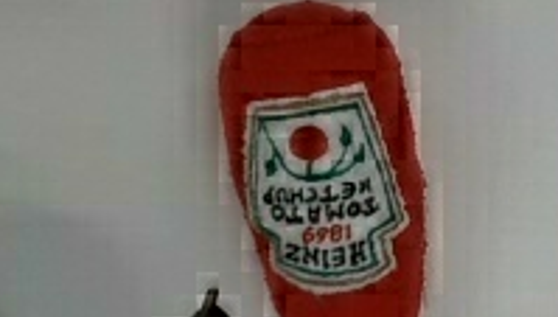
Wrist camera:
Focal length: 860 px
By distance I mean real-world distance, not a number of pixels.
### What is the direct line distance between pixel (503, 270) and pixel (312, 164)?
9.7 centimeters

### Find the distance between pixel (206, 276) and the camera.
35.2 centimeters

### Quick check: how far is pixel (206, 276) from pixel (500, 256)?
12.0 centimeters

### i need the depth for pixel (500, 256)
35.2 centimeters

### Measure the straight-line distance from pixel (211, 239) to pixel (318, 29).
9.7 centimeters

### Depth reading at pixel (483, 267)?
35.1 centimeters

